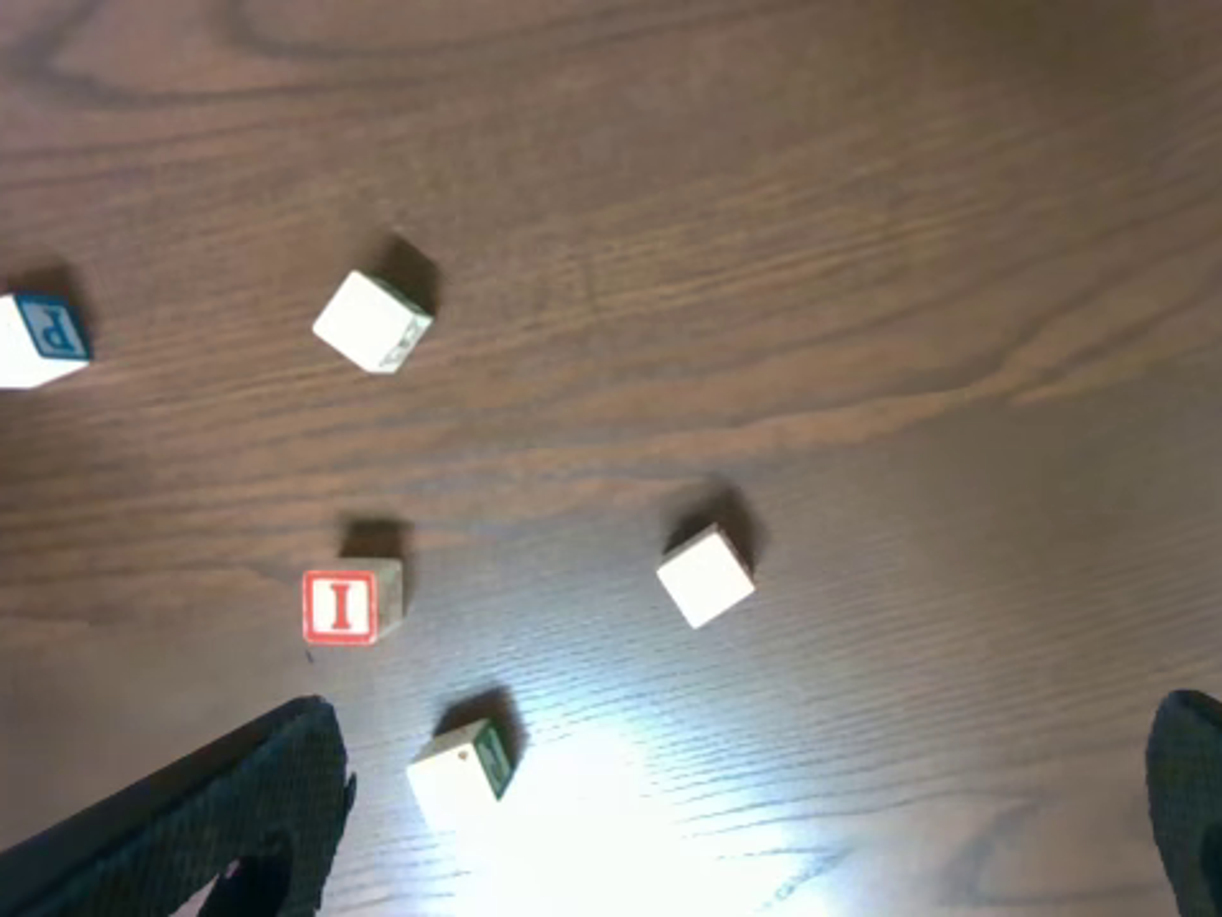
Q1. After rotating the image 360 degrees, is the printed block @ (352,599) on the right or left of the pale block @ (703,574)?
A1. Left

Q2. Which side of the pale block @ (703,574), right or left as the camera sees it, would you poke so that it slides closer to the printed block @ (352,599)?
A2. Right

